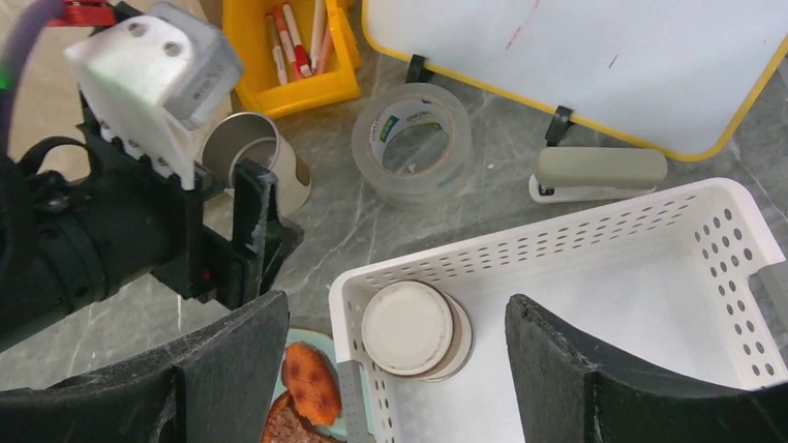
Quick one: the tape roll at pixel (416, 104) wider than 0.072 m?
A) Yes
B) No
A)
Is the tape roll at pixel (416, 104) down or up from the food at pixel (309, 380) as it appears in the image?
A) down
B) up
B)
